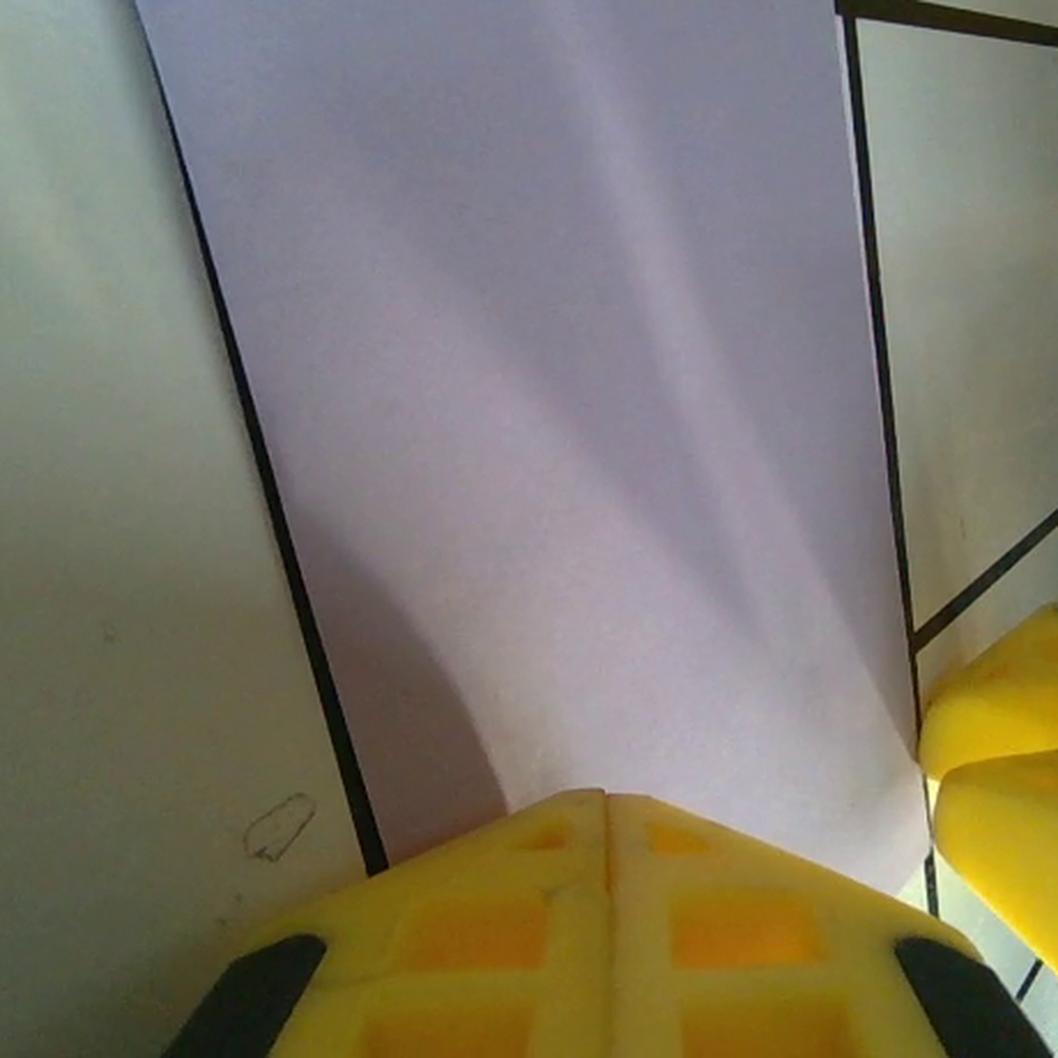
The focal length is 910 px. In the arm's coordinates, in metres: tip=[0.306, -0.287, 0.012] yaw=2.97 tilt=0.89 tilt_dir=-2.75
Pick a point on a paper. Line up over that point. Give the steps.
Paper: pixel (564, 371)
Spot straight below the gripper: (563, 830)
Offset right in the image ≈ -0.001 m
Offset up in the image ≈ 0.048 m
Image right, in the arm's axes = (cos(yaw), sin(yaw)) = (cos(2.97), sin(2.97)) = (-0.985, 0.171)
Image up, in the arm's axes = (-sin(yaw), cos(yaw)) = (-0.171, -0.985)
Move = offset right * image right + offset up * image up = -0.001 * (-0.985, 0.171) + 0.048 * (-0.171, -0.985) = (-0.007, -0.047) m
Goal = tip + move = (0.306, -0.287) + (-0.007, -0.047) = (0.299, -0.334) m
Distance to move = sqrt((-0.007)^2 + (-0.047)^2) = 0.048 m
Lined up already (within 0.02 m)? 0.048 >= 0.02, so no
